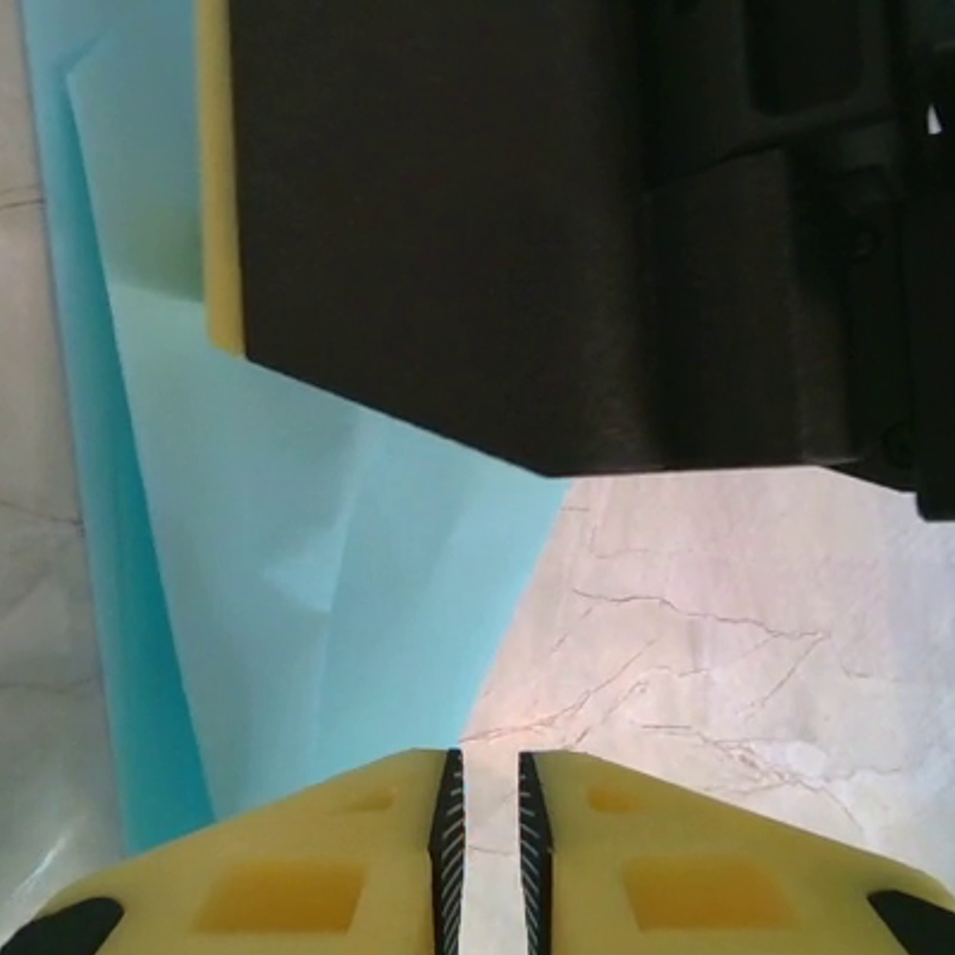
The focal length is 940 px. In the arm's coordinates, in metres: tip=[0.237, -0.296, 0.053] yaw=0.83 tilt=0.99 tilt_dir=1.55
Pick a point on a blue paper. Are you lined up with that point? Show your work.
Blue paper: at (344, 557)
Spot straight below the gripper: (267, 749)
Gap right in the image ≈ 0.011 m
Gap up in the image ≈ 0.024 m
Image right, in the arm's axes = (cos(yaw), sin(yaw)) = (cos(0.83), sin(0.83)) = (0.675, 0.738)
Image up, in the arm's axes = (-sin(yaw), cos(yaw)) = (-0.738, 0.675)
Move = gap right × image right + gap up × image up = 0.011 × (0.675, 0.738) + 0.024 × (-0.738, 0.675) = (-0.010, 0.024) m
New position = tip + move = (0.237, -0.296) + (-0.010, 0.024) = (0.227, -0.272) m
Length of the move = √((-0.010)² + 0.024²) = 0.026 m
Lined up (within 0.02 m)? 0.026 ≥ 0.02, so no
